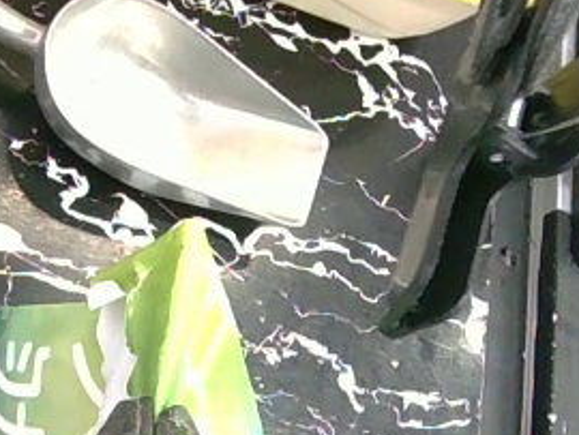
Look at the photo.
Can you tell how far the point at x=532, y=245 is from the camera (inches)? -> I'd estimate 19.9 in.
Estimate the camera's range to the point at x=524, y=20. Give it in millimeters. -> Maybe 181 mm.
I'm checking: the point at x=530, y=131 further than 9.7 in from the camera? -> no
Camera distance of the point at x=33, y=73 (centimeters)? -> Around 38.2 cm.
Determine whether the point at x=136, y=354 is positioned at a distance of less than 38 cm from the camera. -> yes
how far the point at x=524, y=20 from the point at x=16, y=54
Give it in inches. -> Somewhere around 10.5 in.
